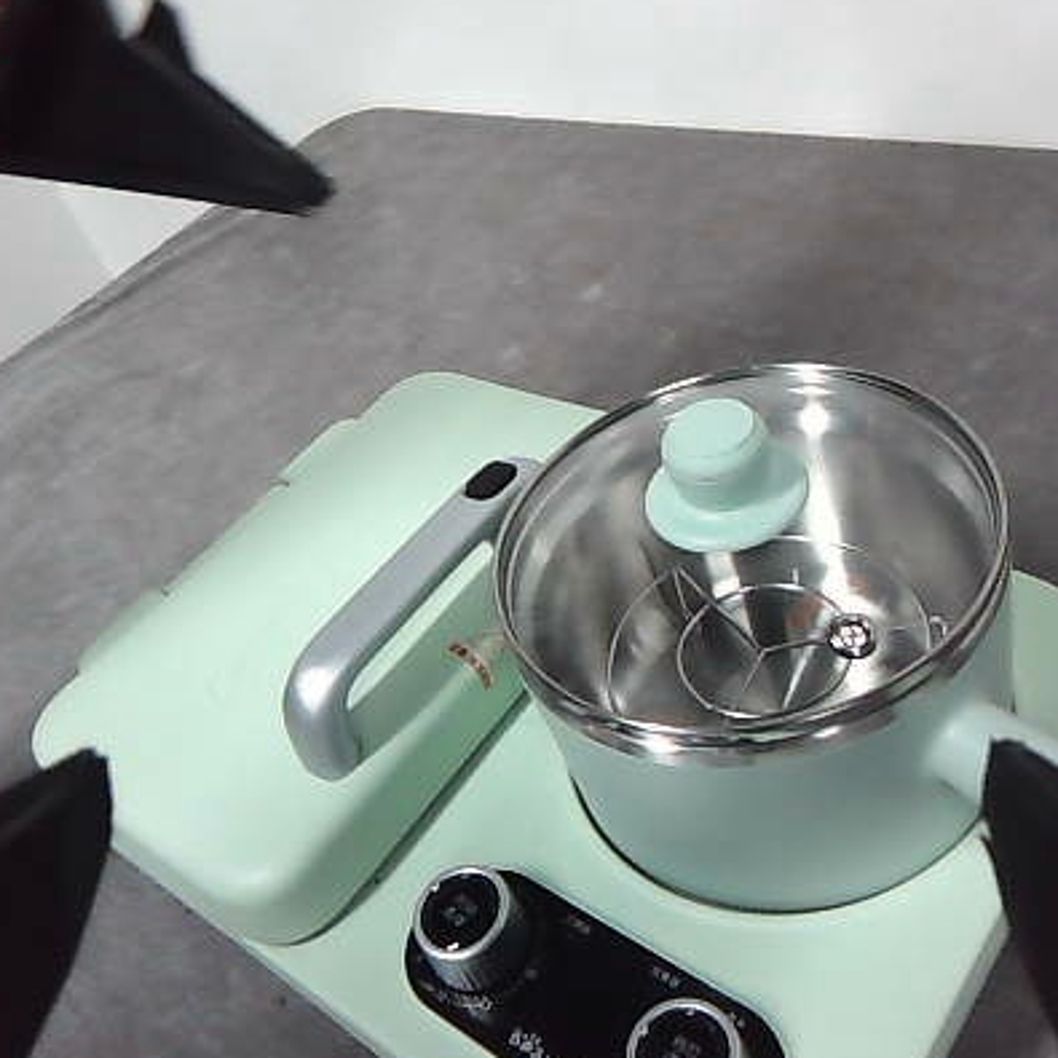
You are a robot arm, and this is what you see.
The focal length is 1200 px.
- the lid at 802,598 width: 153 millimetres
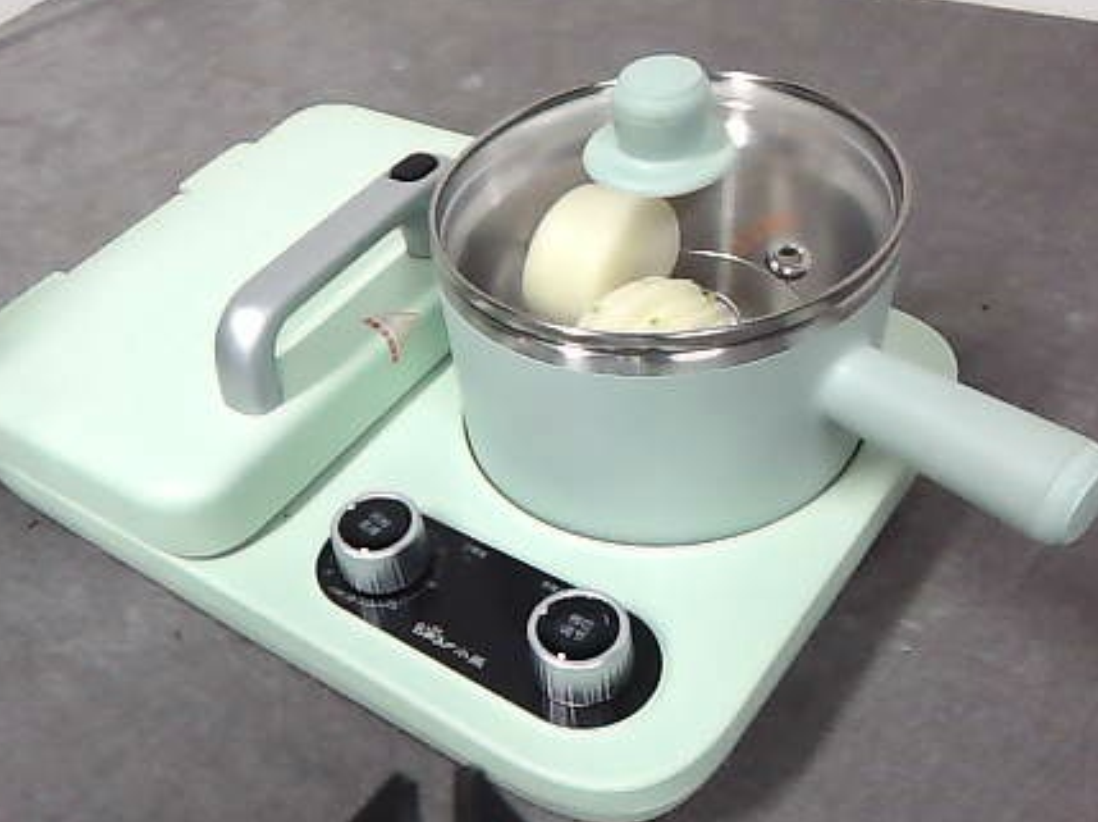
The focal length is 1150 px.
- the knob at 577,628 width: 31 millimetres
